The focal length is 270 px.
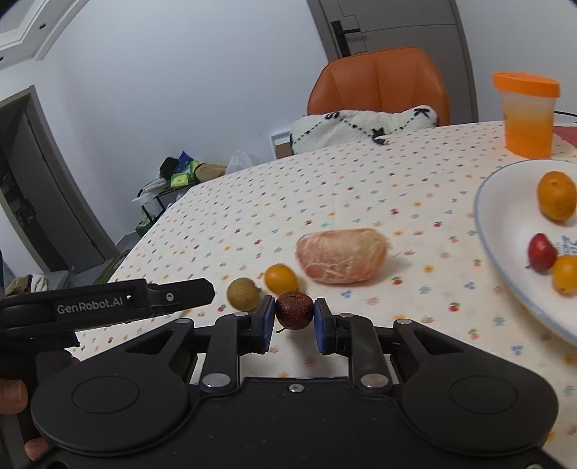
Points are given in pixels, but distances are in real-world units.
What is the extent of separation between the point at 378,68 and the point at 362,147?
541 mm

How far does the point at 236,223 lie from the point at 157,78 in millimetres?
1794

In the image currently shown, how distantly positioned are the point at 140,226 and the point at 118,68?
131.8cm

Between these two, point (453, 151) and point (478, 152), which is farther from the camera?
point (453, 151)

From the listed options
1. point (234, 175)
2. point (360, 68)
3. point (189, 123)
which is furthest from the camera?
point (189, 123)

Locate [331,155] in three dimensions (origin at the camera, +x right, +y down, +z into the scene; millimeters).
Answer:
(57, -134, 420)

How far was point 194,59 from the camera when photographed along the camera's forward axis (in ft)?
4.474

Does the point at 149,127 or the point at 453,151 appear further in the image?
the point at 149,127

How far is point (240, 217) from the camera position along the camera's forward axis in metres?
0.337

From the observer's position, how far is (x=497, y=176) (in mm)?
172

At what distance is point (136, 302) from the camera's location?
109mm

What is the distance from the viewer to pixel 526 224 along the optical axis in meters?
0.158

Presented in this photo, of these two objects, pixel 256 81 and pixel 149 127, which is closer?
pixel 256 81

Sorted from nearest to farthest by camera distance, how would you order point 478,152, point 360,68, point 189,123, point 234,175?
1. point 478,152
2. point 234,175
3. point 360,68
4. point 189,123

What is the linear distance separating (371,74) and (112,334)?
93.5 cm

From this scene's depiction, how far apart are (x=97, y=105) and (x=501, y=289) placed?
2.542 m

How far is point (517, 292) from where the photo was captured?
9.6 centimetres

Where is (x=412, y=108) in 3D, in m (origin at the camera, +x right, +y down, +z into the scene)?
(0.355, -0.399, 0.702)

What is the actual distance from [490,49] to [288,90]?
1.202 m

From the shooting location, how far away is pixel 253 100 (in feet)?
4.954

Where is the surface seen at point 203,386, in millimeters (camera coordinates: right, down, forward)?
(-22, 34, 53)

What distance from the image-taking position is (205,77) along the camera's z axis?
4.715ft

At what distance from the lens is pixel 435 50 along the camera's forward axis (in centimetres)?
112.4
